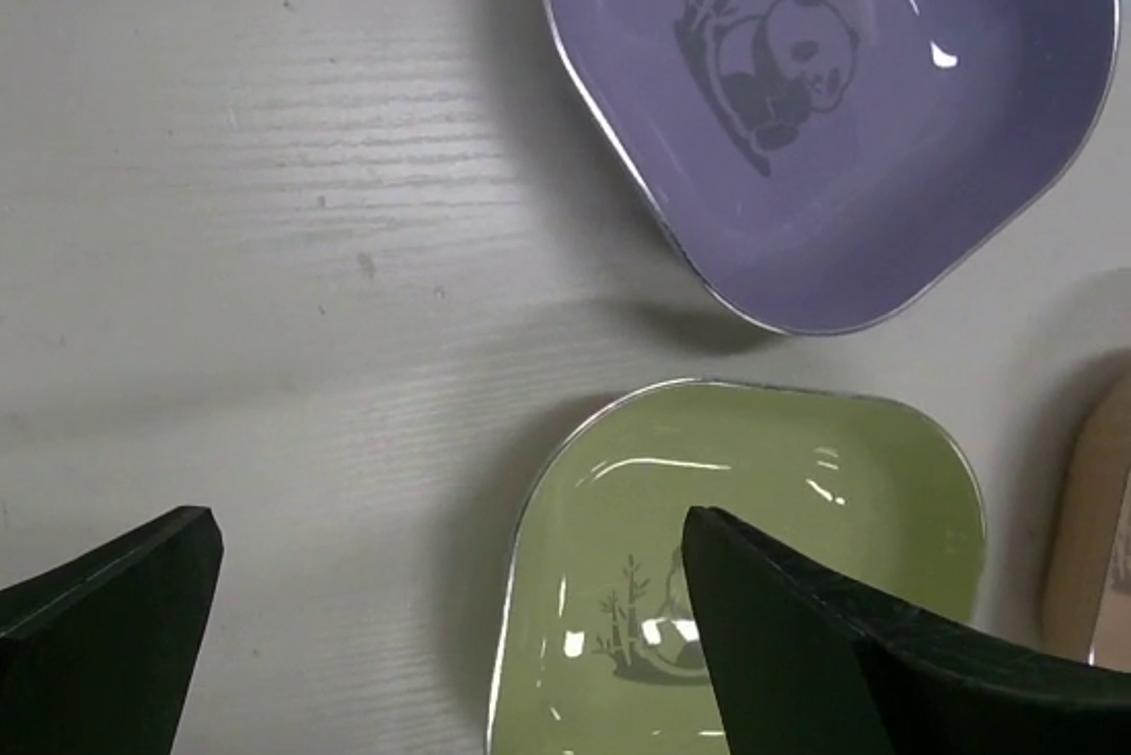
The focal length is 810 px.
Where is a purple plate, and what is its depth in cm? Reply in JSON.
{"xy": [844, 95], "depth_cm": 23.1}
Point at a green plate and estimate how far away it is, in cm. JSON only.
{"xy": [617, 712], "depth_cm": 24.9}
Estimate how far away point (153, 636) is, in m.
0.12
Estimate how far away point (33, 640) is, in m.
0.09
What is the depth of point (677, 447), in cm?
23.8
